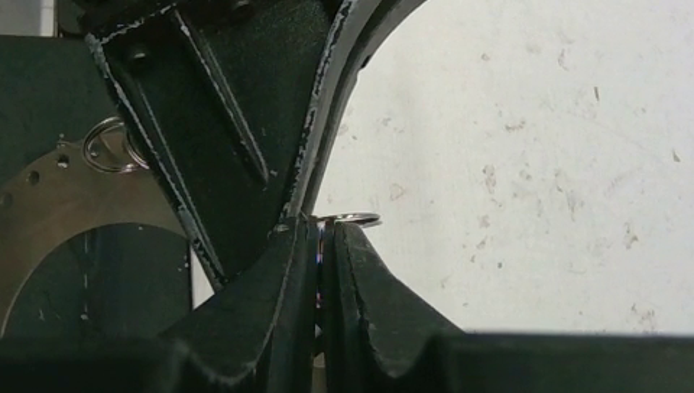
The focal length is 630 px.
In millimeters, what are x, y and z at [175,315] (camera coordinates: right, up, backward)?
(-104, -72, -384)

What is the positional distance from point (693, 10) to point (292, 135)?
23.01 inches

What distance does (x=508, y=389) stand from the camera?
34 mm

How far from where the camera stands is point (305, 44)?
16.1cm

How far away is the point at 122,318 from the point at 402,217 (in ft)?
0.649

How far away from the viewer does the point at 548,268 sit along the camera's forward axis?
48.3cm

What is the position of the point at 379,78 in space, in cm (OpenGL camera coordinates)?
(2.4, 8.8, -46.6)

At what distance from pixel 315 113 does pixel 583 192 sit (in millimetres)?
405

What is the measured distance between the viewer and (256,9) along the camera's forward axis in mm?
162

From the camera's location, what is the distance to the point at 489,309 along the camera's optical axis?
1.505 feet

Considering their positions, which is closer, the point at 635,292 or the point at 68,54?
the point at 68,54

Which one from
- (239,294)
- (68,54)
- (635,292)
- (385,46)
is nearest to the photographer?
(239,294)

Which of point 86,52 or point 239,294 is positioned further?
point 86,52

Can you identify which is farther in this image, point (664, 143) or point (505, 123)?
point (664, 143)

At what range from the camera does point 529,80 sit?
51.5 cm

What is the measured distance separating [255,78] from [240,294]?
0.079m

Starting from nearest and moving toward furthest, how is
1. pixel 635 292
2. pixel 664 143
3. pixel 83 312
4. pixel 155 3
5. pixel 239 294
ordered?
pixel 239 294 < pixel 155 3 < pixel 83 312 < pixel 635 292 < pixel 664 143

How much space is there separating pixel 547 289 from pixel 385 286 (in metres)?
0.408

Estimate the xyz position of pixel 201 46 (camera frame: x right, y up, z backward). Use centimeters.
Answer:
(-3.8, 3.9, -15.9)

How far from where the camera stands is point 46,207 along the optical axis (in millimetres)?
187

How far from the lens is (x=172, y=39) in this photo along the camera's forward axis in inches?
6.20

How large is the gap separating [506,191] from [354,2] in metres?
0.358

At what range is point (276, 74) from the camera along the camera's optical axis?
6.34 inches
